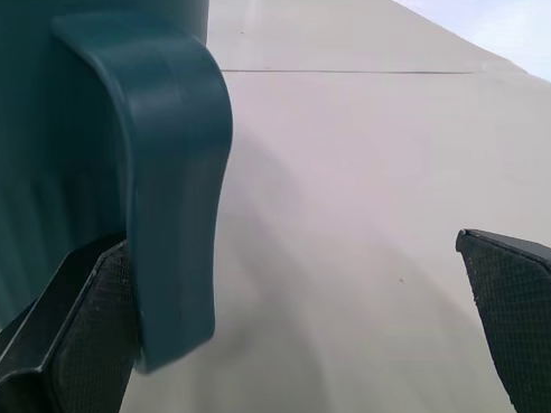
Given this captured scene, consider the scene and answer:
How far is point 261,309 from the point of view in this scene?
0.136 metres

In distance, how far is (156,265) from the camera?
75 millimetres

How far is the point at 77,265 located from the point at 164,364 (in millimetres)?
34

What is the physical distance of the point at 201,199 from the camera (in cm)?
7.5

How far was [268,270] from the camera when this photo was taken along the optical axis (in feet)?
0.492

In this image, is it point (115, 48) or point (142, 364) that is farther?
point (142, 364)

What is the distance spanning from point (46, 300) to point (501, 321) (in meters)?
0.080

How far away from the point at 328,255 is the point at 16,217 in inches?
4.08

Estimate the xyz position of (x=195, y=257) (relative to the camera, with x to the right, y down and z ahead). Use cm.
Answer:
(-1.5, 1.0, 8.2)

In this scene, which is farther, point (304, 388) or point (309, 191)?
point (309, 191)

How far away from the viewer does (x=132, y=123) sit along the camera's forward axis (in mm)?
60

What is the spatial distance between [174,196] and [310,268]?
0.091 metres

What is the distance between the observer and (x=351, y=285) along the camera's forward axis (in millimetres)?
151

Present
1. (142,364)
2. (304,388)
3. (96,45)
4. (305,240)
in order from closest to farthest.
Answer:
(96,45), (142,364), (304,388), (305,240)

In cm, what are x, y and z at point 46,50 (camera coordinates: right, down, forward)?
(-3.7, -2.5, 7.0)

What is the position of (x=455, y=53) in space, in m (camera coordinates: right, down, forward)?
(0.162, -0.139, 0.414)

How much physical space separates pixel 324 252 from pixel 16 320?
116 millimetres

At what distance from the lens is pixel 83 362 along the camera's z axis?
2.40 inches

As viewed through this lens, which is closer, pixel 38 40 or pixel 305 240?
pixel 38 40

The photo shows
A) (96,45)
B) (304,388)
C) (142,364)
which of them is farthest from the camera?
(304,388)

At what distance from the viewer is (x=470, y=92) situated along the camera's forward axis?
13.08 inches

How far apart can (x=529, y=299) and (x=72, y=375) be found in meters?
0.074

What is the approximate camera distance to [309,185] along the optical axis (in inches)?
7.69
